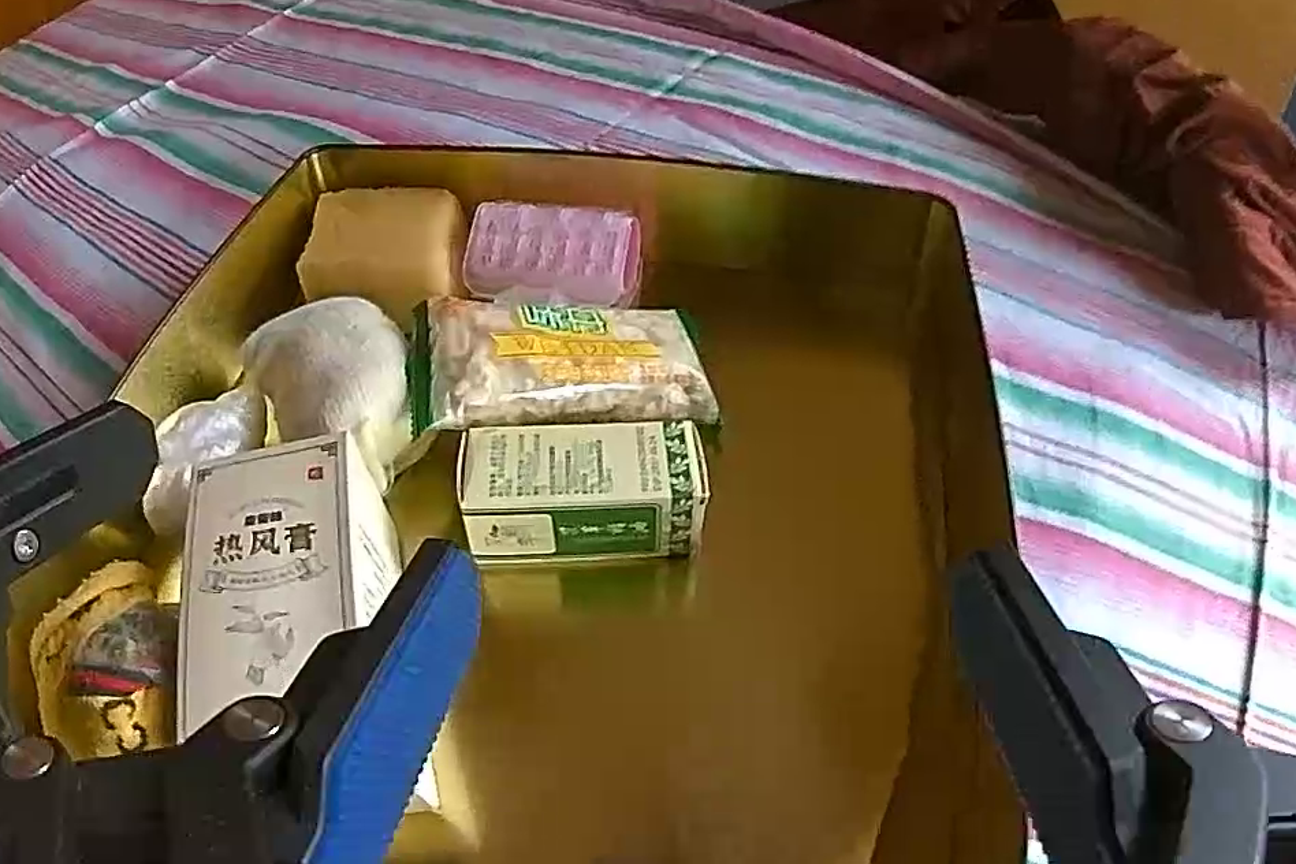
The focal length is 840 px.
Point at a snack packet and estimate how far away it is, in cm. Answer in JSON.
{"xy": [563, 360], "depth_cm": 26.2}
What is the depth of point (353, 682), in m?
0.081
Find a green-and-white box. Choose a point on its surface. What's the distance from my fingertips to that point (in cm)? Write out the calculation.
Where the fingertips would meet: pixel (720, 555), depth ~ 12.9 cm
Green-and-white box: pixel (584, 491), depth ~ 22.9 cm
Ahead = object depth - fingertip depth = 22.9 - 12.9 = 10.0 cm
Right of the fingertips ~ -3.7 cm
Down from the fingertips ~ 1.0 cm
Straight-line distance = sqrt(ahead**2 + right**2 + down**2) = sqrt(10.0**2 + (-3.7)**2 + 1.0**2) = 10.7 cm
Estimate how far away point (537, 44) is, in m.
0.499
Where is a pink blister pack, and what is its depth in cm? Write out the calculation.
Location: (552, 250)
Edge pixels: (466, 249), (643, 260)
Span in pixels = sqrt((643 - 466)**2 + (260 - 249)**2) = 177 px
Real span ~ 6.9 cm
Distance from the camera = focal length * real span / span in pixels = 840 * 6.9 / 177 = 32.7 cm
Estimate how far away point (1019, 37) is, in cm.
45.9
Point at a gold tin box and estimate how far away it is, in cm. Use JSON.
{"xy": [844, 737], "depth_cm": 21.3}
